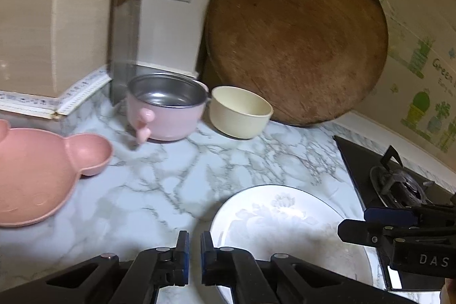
- sensor-to-marble counter at (164, 188) distance: 313 mm
- camera-to-pink handled bowl at (167, 107) distance: 321 mm
- foreground pick, the round wooden board at (298, 40) vs the pink bear-shaped plate at (19, 174): the pink bear-shaped plate
- the pink bear-shaped plate at (19, 174) distance from the marble counter at (164, 188): 192 mm
- the pink handled bowl at (167, 107) aperture needed: 114 mm
